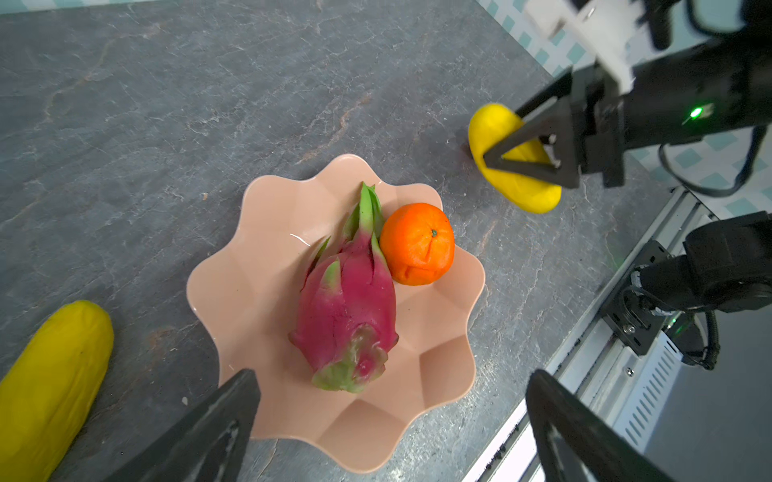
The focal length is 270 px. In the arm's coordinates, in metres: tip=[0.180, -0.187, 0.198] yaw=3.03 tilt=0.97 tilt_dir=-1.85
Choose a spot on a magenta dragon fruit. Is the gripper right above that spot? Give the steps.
Magenta dragon fruit: at (344, 335)
Going straight down, the gripper lands at: (349, 386)
Gap right in the picture ≈ -0.007 m
Gap up in the picture ≈ 0.030 m
Picture right, in the arm's axes = (cos(yaw), sin(yaw)) = (cos(3.03), sin(3.03)) = (-0.994, 0.111)
Picture up, in the arm's axes = (-sin(yaw), cos(yaw)) = (-0.111, -0.994)
Move = gap right · picture right + gap up · picture up = -0.007 · (-0.994, 0.111) + 0.030 · (-0.111, -0.994) = (0.004, -0.031) m
Target = tip + move = (0.180, -0.187) + (0.004, -0.031) = (0.184, -0.218) m
Length of the move = √(0.004² + (-0.031)²) = 0.031 m
Lined up (within 0.02 m)? 0.031 ≥ 0.02, so no
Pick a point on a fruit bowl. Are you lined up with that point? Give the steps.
Fruit bowl: at (245, 283)
Going straight down, the gripper lands at: (349, 386)
Gap right in the picture ≈ -0.093 m
Gap up in the picture ≈ 0.076 m
Picture right, in the arm's axes = (cos(yaw), sin(yaw)) = (cos(3.03), sin(3.03)) = (-0.994, 0.111)
Picture up, in the arm's axes = (-sin(yaw), cos(yaw)) = (-0.111, -0.994)
Move = gap right · picture right + gap up · picture up = -0.093 · (-0.994, 0.111) + 0.076 · (-0.111, -0.994) = (0.084, -0.086) m
Target = tip + move = (0.180, -0.187) + (0.084, -0.086) = (0.264, -0.273) m
Length of the move = √(0.084² + (-0.086)²) = 0.120 m
Lined up (within 0.02 m)? 0.120 ≥ 0.02, so no
